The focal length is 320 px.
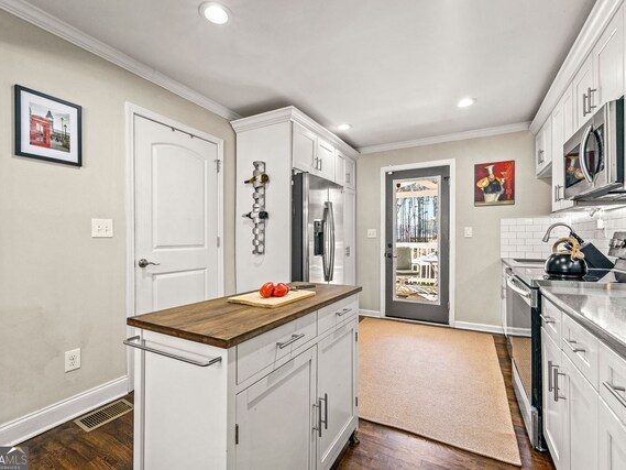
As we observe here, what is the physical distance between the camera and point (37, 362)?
1842 mm

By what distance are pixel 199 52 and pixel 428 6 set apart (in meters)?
1.51

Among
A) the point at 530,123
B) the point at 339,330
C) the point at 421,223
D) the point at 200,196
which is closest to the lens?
the point at 339,330

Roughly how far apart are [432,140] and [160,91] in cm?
318

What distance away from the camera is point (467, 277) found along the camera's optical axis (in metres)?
3.94

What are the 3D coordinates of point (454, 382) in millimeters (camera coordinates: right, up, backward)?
(1116, -1159, -2516)

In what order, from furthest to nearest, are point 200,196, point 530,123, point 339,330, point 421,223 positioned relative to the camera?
1. point 421,223
2. point 530,123
3. point 200,196
4. point 339,330

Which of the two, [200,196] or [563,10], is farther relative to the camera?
[200,196]

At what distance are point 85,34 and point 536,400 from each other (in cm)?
346

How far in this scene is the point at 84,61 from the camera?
2075 millimetres

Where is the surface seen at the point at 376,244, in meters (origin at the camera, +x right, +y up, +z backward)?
(0.90, -0.14, -4.50)

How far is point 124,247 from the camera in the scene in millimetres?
2280

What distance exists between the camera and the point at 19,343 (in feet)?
5.80

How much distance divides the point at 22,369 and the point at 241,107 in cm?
261

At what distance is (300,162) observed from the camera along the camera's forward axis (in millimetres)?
3142

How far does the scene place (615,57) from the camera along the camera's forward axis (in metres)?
1.64

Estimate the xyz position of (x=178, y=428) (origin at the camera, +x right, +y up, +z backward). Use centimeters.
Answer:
(-45, -64, -105)

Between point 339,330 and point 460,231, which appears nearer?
point 339,330

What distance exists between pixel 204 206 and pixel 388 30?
2.03 m

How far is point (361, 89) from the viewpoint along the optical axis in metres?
2.82

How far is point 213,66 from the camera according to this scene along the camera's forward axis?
95.4 inches

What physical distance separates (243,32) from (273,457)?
2280 mm

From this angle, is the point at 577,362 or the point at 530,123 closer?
the point at 577,362
